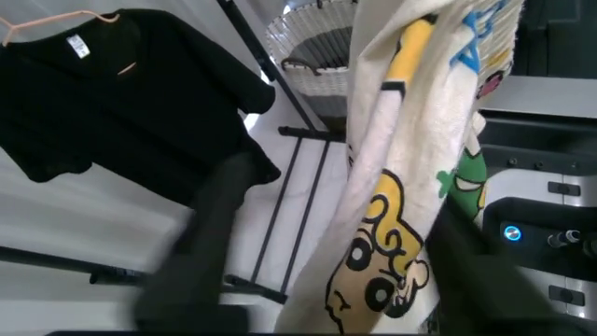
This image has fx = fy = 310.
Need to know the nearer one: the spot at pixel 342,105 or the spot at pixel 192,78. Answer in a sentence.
The spot at pixel 192,78 is closest.
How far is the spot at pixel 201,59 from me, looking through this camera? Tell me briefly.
About 57.4 centimetres from the camera.
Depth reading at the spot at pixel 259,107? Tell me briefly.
Maybe 69.9 centimetres.
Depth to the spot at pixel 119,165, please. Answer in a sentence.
It's 69.8 centimetres away.
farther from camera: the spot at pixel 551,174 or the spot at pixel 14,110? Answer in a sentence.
It's the spot at pixel 14,110.
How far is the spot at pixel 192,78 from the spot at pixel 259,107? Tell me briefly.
Roughly 16.1 centimetres.
